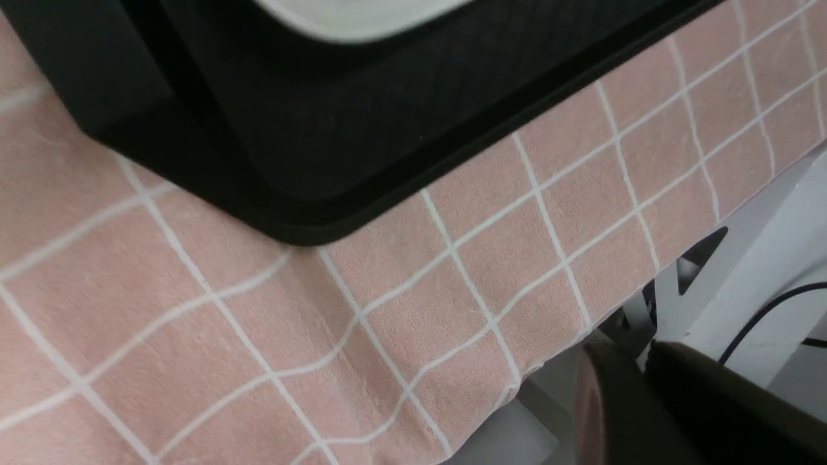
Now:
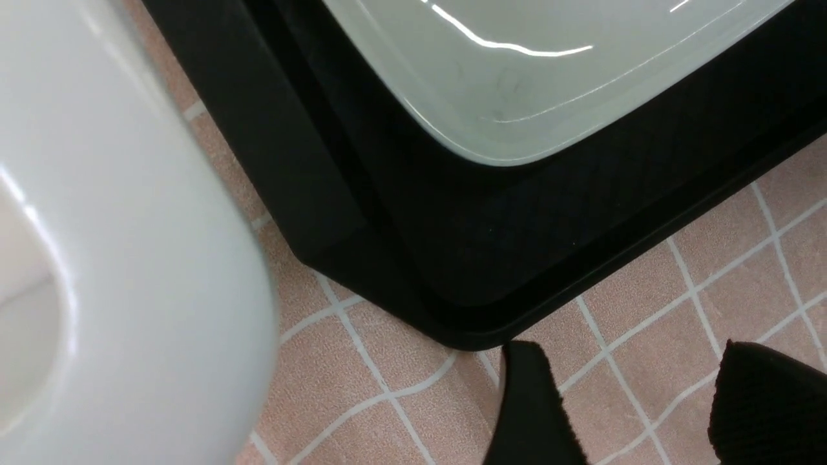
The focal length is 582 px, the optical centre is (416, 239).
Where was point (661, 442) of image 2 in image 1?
[502, 334]
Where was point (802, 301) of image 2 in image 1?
[638, 201]
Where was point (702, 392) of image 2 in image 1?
[543, 287]
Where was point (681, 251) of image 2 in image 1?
[527, 149]
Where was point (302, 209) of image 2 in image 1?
[81, 69]
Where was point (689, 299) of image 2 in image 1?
[532, 198]
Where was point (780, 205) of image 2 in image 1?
[622, 107]
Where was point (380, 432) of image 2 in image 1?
[205, 336]
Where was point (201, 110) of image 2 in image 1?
out of view
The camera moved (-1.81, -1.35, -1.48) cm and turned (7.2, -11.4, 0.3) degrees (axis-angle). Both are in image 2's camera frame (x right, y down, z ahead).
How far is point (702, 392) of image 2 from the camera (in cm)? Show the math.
Match in image 1: (543, 287)
Lens distortion: small
Without the rotation = (543, 287) rotated by (-7.2, 11.4, -0.3) degrees = (676, 367)
Parallax in x = 676 - 702 = -26 px
Pixels from centre = 676 - 416 = 260 px
Depth = (focal length · move right - pixels from centre · move ahead) / parallax = (582 · (-1.81) - 260 · (-1.48)) / (-26) = (-1053.42 - (-384.8)) / (-26) = -668.62 / (-26) = 25.7 cm
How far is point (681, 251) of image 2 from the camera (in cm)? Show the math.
Match in image 1: (527, 149)
Lens distortion: small
Without the rotation = (527, 149) rotated by (-7.2, 11.4, -0.3) degrees = (651, 219)
Parallax in y = 219 - 251 = -32 px
Pixels from centre = 219 - 239 = -20 px
Depth = (focal length · move down - pixels from centre · move ahead) / parallax = (582 · (-1.35) - (-20) · (-1.48)) / (-32) = (-785.7 - 29.6) / (-32) = -815.3 / (-32) = 25.5 cm
